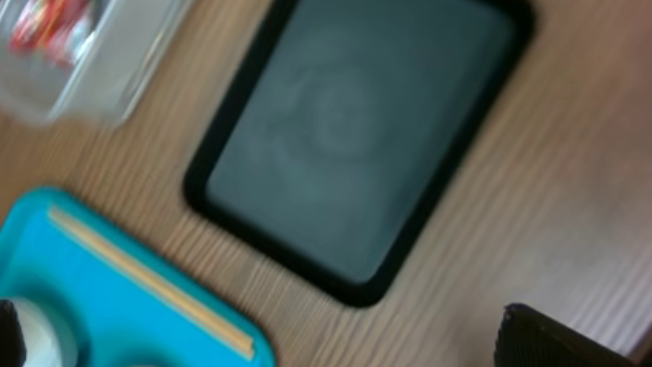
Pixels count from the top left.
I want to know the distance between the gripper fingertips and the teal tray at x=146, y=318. 41.0 cm.
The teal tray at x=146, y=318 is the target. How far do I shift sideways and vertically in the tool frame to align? Left: 10.6 cm, down: 27.2 cm.
